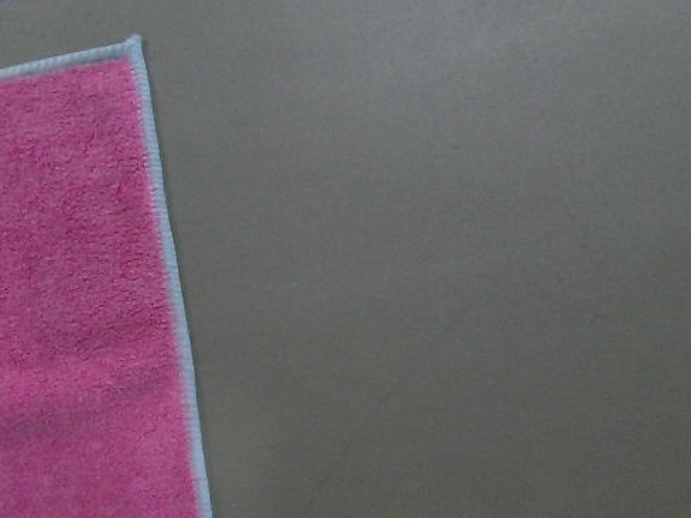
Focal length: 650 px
The distance from the camera to the surface at <483, 209> is 268mm.
The surface at <260, 312> lies at roughly 274mm from the camera.
The range from the camera to the surface at <123, 490> is 271mm.
The camera sees the surface at <112, 506> at a depth of 272mm.
Seen from the camera, the surface at <180, 291> lies at a depth of 277mm.
The depth at the surface at <546, 213> is 266mm.
